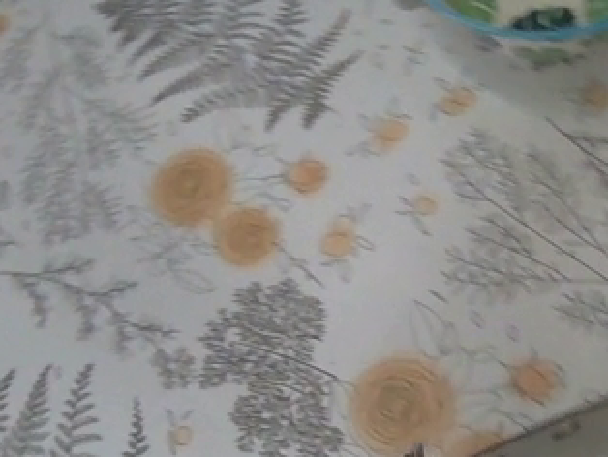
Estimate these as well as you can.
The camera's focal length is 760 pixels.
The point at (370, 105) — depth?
36.1 centimeters

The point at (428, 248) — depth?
32.2 centimeters

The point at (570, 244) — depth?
30.5 centimeters

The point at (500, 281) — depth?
30.7 centimeters

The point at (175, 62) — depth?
40.5 centimeters

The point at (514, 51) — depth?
31.7 centimeters

